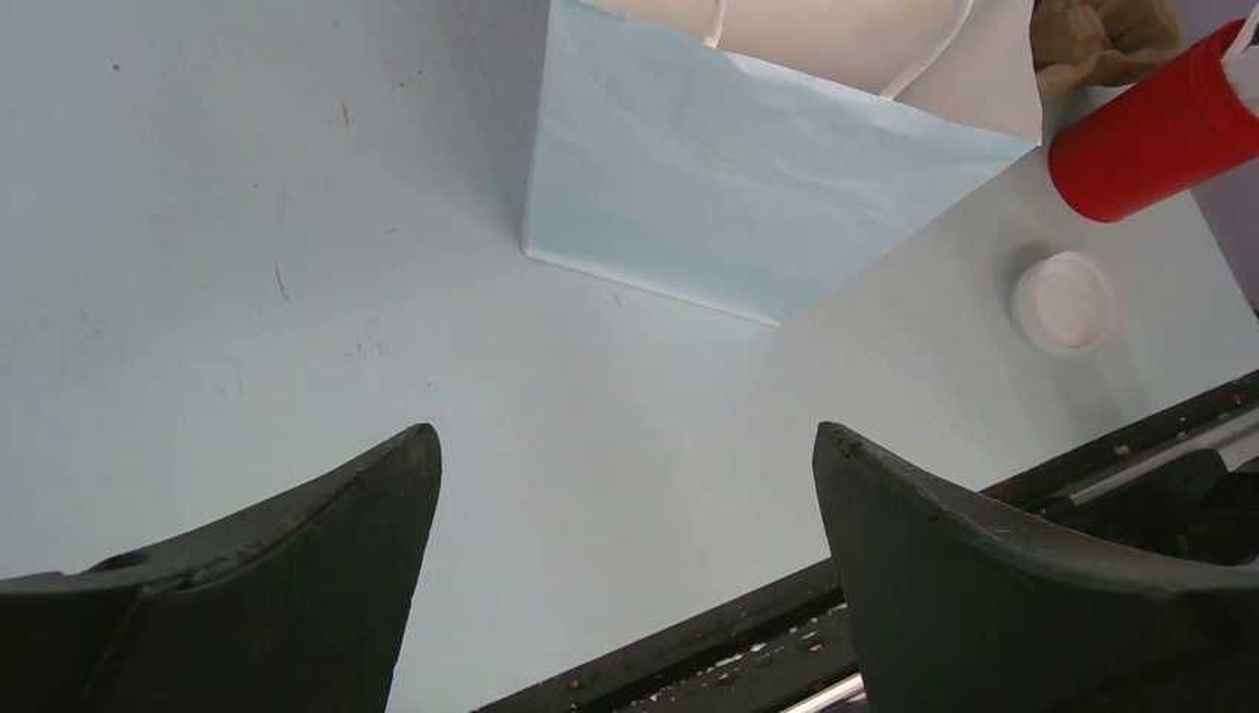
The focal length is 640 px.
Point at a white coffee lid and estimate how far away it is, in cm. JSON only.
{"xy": [1063, 305], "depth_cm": 55.9}
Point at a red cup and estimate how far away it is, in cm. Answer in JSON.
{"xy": [1173, 132], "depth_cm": 51.6}
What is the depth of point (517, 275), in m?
0.482
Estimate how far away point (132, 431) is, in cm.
40.4
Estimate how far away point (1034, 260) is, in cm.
59.3
